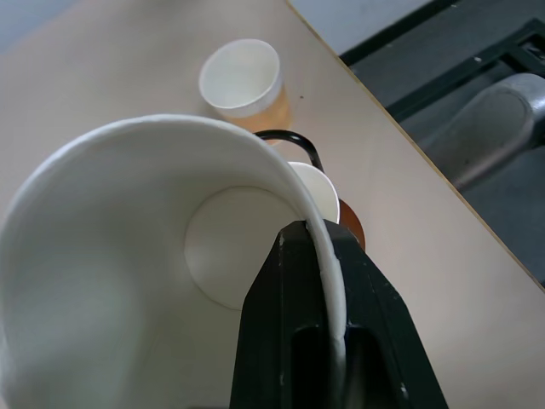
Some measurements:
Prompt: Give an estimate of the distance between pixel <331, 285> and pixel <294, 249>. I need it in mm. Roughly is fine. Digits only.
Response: 11

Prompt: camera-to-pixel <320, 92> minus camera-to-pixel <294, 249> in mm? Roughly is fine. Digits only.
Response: 289

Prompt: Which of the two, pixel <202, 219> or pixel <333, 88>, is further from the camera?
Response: pixel <333, 88>

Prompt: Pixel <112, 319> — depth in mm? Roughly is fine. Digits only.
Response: 103

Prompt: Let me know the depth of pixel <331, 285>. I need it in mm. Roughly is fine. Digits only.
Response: 61

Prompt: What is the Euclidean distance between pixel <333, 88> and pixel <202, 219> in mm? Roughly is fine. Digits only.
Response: 272

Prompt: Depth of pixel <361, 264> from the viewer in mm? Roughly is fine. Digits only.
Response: 66

